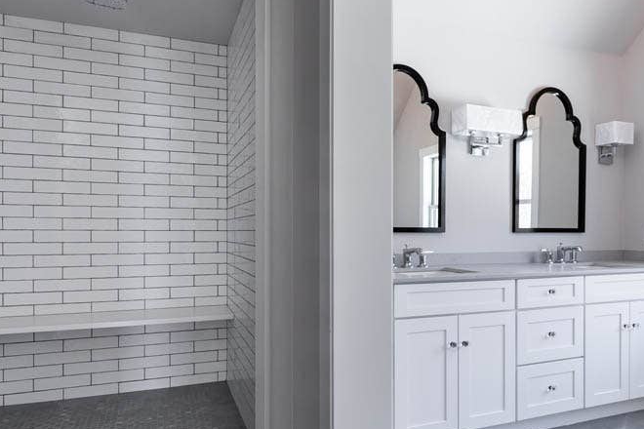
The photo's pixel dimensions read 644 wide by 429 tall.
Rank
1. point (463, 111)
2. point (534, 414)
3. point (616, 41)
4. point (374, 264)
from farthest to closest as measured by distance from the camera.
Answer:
1. point (616, 41)
2. point (463, 111)
3. point (534, 414)
4. point (374, 264)

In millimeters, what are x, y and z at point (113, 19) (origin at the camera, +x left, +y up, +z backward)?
(1310, 1228, -2829)

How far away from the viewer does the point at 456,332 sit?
2.36 meters

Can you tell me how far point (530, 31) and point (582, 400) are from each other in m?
2.44

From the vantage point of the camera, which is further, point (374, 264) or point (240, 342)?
point (240, 342)

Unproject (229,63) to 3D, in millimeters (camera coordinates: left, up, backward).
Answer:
(636, 1036, -3121)

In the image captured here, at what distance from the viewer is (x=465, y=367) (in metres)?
2.37

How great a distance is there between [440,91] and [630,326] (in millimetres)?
1870

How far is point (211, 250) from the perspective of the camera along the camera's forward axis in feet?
10.5

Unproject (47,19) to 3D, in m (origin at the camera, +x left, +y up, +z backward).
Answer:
(1.73, 1.23, -2.83)

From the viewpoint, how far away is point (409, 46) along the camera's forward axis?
9.74 feet

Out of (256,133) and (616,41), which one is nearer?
(256,133)

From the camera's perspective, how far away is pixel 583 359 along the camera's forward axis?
105 inches

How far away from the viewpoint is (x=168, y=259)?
3092 mm

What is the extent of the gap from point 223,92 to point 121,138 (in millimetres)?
774

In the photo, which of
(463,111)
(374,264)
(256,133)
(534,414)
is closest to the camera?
(374,264)

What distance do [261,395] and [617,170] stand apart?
3256mm

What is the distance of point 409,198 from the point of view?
2965 mm

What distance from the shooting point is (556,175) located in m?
3.37

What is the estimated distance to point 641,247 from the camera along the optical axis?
11.3 feet

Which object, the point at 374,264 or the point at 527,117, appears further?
the point at 527,117

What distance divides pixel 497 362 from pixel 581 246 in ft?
4.99

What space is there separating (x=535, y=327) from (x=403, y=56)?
1.82 m
